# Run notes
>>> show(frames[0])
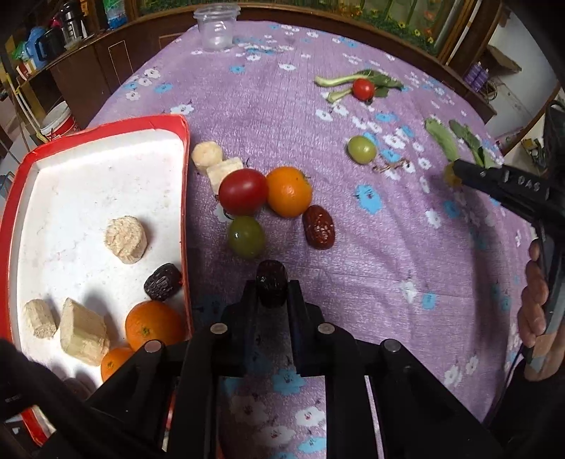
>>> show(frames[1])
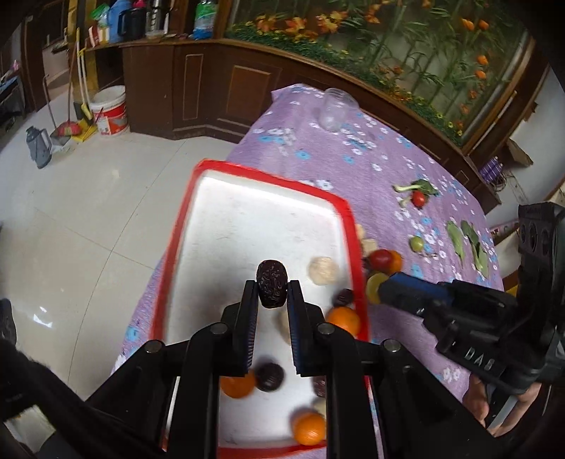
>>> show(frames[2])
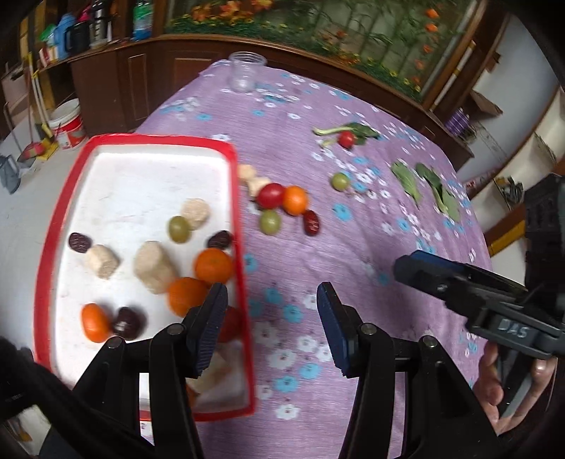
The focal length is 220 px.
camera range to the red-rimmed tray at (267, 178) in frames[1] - 0.262 m.
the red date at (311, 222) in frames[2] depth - 0.251 m.
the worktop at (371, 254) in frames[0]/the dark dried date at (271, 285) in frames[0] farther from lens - The worktop.
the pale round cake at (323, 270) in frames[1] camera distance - 0.226 m.
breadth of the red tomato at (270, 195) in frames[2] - 0.028 m.
